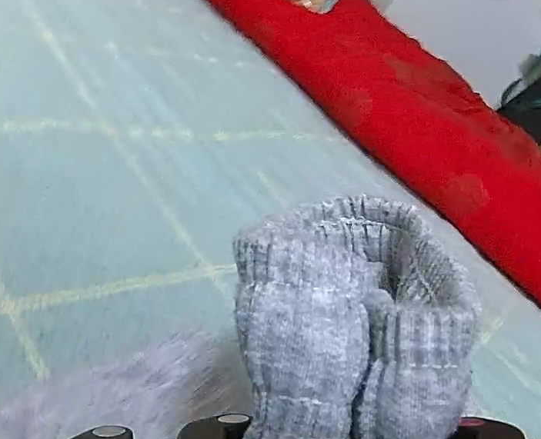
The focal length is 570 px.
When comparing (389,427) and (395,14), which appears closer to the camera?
(389,427)

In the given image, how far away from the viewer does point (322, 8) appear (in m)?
0.893

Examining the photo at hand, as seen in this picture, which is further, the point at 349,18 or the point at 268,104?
the point at 349,18

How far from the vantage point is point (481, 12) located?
7.636ft

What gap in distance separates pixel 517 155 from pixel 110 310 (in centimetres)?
72.5

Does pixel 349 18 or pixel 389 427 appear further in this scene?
pixel 349 18

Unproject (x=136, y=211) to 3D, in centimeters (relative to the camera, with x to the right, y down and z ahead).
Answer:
(-9.6, -0.6, 40.1)

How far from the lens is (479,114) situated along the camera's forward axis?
0.977 m

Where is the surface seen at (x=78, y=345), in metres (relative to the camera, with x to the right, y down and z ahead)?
(-0.103, 0.064, 0.285)

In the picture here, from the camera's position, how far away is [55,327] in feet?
0.937

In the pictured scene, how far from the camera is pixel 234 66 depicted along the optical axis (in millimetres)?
757

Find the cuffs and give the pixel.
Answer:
(349,340)

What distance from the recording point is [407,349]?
0.263 feet

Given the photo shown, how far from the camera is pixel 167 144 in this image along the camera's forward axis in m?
0.501

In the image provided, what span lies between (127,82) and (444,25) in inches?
87.48

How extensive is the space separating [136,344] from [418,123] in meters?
0.554

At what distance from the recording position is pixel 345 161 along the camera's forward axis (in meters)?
0.708

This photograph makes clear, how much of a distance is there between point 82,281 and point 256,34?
64.6 cm
